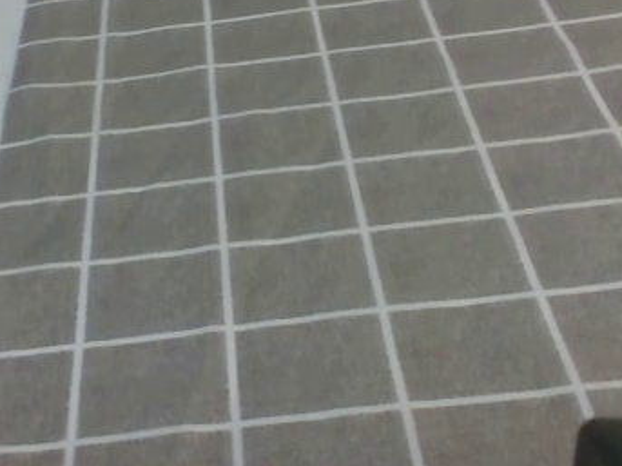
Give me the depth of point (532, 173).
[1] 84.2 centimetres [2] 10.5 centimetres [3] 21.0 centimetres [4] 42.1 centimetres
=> [4]
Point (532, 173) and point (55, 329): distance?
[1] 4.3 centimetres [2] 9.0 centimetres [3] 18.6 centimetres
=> [3]
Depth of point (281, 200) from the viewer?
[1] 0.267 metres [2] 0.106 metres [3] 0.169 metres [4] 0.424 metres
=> [4]
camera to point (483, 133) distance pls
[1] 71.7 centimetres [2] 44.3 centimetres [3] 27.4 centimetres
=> [2]
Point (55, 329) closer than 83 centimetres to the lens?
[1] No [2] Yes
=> [2]
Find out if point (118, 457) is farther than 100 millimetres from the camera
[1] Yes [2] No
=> [1]
